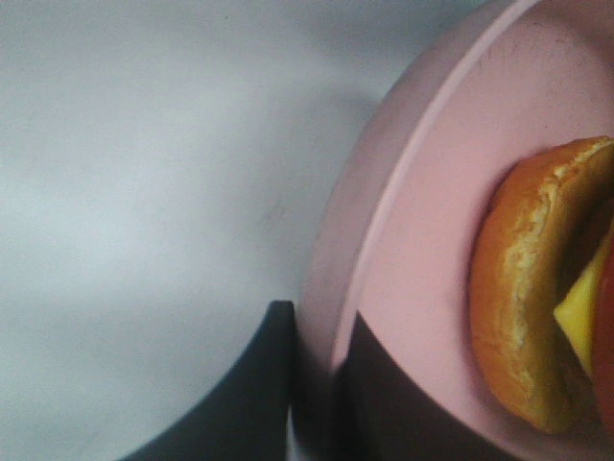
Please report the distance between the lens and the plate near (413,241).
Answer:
13.8 cm
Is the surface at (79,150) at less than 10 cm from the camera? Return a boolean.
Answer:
false
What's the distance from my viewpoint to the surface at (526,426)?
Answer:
16.7 cm
